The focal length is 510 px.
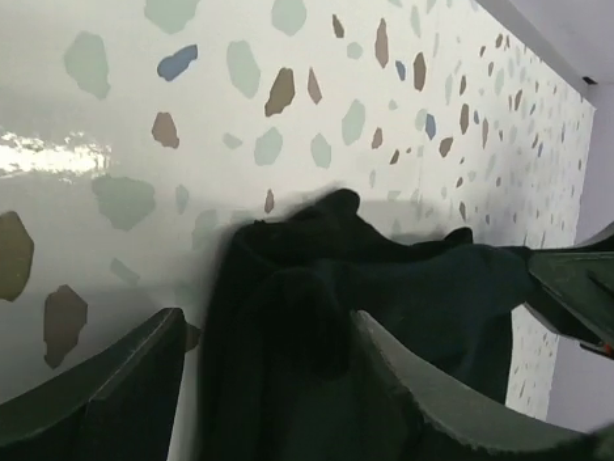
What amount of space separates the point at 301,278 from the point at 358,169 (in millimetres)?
90

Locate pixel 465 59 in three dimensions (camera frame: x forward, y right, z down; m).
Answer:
(0.307, 0.095, -0.102)

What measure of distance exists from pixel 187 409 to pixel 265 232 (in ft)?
0.21

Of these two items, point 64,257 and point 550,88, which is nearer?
point 64,257

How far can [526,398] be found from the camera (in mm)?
597

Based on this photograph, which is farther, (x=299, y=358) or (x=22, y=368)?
(x=299, y=358)

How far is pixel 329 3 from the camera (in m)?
0.20

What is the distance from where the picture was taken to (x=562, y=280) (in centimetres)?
31.3

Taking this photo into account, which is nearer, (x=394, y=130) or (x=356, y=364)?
(x=356, y=364)

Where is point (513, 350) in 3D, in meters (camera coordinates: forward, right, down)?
(0.509, 0.205, 0.119)

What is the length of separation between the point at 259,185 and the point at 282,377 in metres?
0.07

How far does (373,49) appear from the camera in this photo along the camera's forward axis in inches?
8.83

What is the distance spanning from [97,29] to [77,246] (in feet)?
0.18

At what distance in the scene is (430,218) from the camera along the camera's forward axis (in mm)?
299

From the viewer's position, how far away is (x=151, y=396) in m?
0.11

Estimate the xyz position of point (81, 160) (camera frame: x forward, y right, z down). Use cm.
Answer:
(12.5, -5.6, -1.7)

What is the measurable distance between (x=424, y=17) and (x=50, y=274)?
218 millimetres

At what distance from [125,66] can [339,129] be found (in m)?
0.10

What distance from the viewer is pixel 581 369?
726 mm

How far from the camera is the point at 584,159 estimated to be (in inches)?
26.09

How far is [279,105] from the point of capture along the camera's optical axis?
7.10 inches

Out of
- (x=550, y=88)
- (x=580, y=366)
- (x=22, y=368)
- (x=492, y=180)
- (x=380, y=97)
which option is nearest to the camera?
(x=22, y=368)

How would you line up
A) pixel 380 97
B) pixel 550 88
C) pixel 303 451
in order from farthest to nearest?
pixel 550 88 → pixel 380 97 → pixel 303 451
